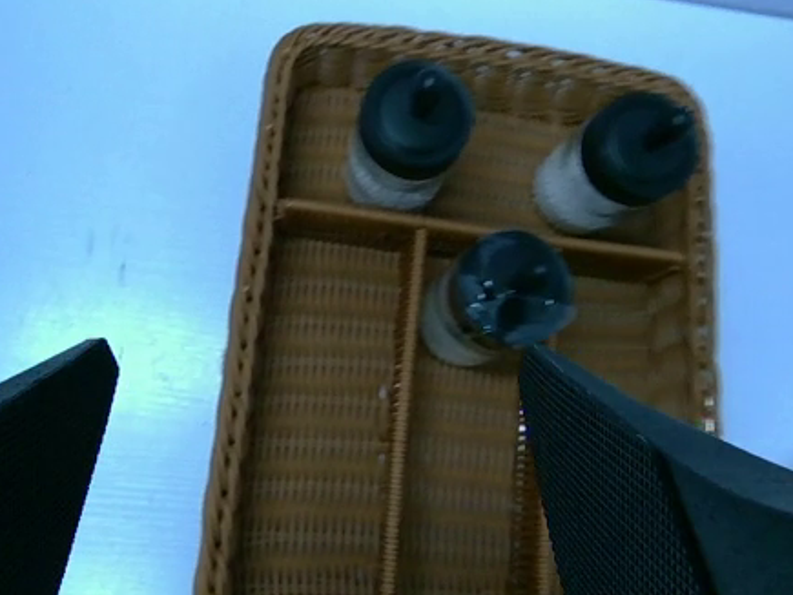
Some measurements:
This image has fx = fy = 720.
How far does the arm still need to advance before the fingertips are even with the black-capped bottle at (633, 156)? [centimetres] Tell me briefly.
Roughly 21.7 cm ahead of the tips.

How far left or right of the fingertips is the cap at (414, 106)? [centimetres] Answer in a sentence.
That's 4.1 cm right.

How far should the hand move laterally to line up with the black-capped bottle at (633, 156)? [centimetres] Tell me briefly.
Just about 16.3 cm right.

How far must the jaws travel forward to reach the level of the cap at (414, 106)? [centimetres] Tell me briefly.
Estimated 22.2 cm.

